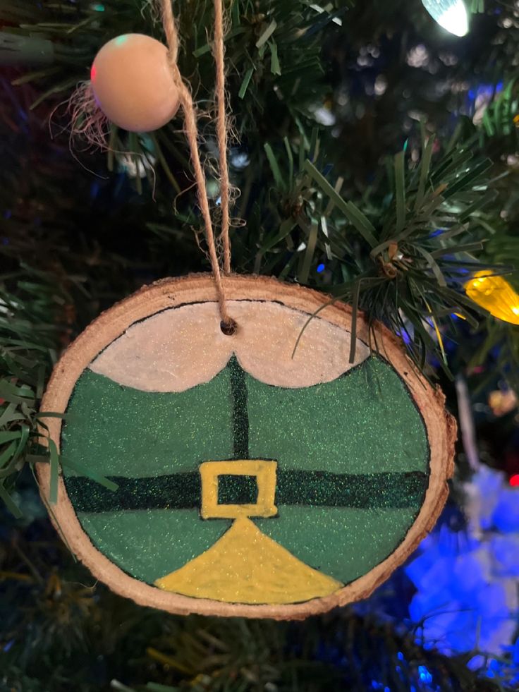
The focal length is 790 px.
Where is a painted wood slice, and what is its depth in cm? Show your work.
Position in the image: (244, 450)
Edge pixels: (46, 422), (444, 478)
Apparent size = sqrt((444 - 46)^2 + (478 - 422)^2) = 402 px
Actual size: about 8.1 cm
Distance from the camera = focal length * actual size / apparent size = 790 * 8.1 / 402 = 15.9 cm
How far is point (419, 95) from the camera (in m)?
0.199
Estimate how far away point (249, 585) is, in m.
0.162
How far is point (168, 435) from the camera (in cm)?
15.7
